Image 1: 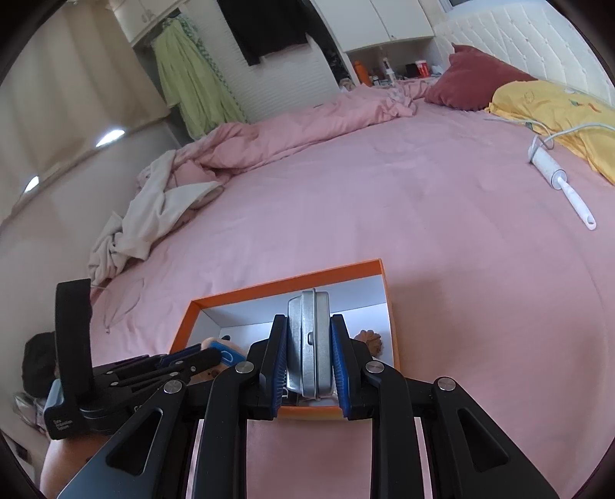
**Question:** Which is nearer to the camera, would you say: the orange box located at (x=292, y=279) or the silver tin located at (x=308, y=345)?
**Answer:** The silver tin

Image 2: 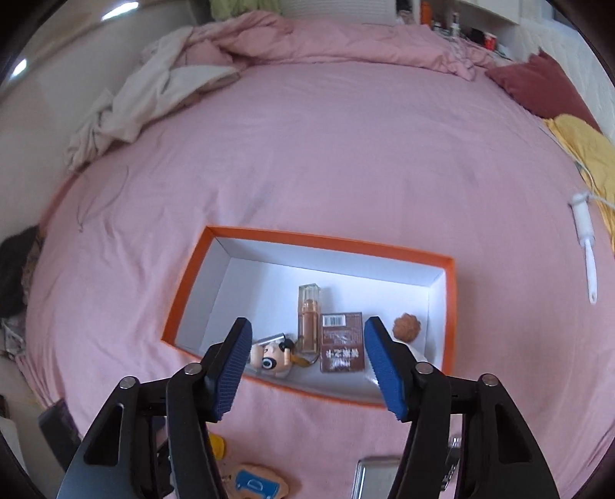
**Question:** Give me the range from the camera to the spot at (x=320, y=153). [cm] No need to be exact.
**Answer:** 34cm

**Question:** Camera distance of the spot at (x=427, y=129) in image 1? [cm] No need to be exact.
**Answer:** 54cm

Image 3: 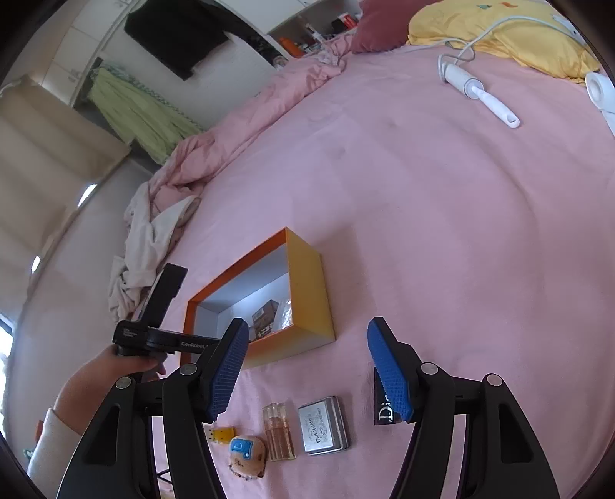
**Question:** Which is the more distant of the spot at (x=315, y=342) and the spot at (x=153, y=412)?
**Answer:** The spot at (x=315, y=342)

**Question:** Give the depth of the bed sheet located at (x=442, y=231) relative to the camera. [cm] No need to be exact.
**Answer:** 20cm

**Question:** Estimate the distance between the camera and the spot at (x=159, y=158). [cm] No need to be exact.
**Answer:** 119cm

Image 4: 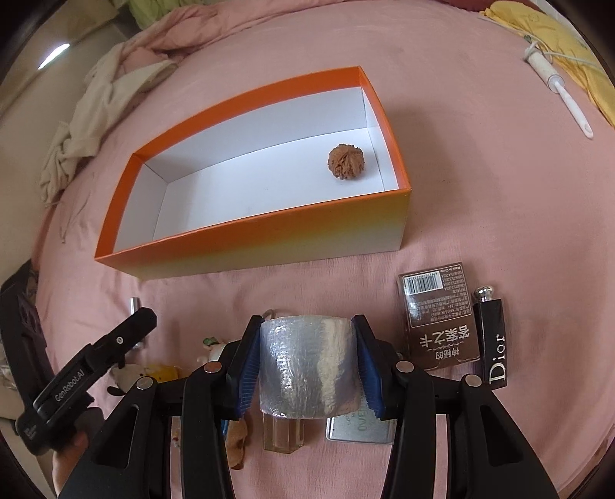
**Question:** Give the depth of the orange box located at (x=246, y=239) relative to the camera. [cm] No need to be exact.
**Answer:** 12cm

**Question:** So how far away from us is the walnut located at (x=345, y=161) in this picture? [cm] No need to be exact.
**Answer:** 15cm

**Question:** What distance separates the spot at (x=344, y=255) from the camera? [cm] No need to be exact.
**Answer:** 14cm

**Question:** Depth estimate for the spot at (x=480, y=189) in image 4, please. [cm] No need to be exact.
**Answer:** 13cm

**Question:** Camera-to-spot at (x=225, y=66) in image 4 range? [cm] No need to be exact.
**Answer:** 35cm

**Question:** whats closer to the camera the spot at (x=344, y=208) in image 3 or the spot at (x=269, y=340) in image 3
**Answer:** The spot at (x=269, y=340) in image 3

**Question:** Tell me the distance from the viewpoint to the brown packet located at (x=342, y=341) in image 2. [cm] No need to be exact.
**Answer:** 20cm

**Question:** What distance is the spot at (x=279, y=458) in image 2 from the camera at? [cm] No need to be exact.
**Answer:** 17cm

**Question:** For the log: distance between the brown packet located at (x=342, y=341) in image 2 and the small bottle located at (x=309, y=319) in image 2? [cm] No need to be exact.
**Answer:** 4cm

